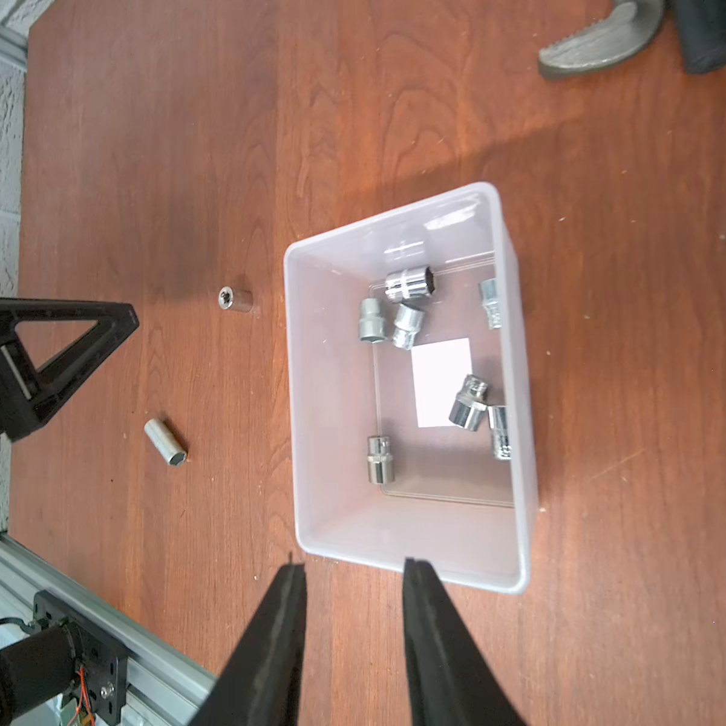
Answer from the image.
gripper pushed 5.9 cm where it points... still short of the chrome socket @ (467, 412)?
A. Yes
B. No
A
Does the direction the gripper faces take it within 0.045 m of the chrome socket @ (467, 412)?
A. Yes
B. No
B
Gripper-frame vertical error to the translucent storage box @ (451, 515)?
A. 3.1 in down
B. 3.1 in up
A
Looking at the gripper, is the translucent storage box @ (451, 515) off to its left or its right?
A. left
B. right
B
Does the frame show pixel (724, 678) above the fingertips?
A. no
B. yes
A
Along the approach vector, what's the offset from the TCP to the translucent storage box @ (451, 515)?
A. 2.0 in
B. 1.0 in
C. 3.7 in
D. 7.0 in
C
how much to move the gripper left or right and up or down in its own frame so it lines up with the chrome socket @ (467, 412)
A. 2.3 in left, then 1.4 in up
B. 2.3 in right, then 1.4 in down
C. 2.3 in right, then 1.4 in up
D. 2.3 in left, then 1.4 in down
B
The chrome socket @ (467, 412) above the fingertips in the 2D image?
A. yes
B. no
A
